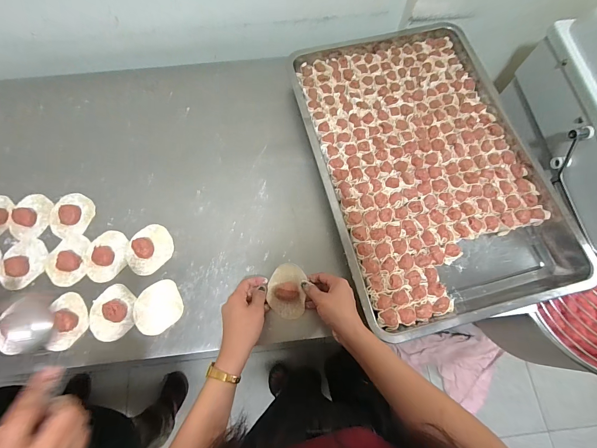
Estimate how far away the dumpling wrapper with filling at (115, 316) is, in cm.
49.1
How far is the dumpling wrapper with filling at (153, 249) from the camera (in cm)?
52.2
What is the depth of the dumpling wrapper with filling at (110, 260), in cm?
52.3
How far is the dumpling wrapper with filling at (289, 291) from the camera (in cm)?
50.0
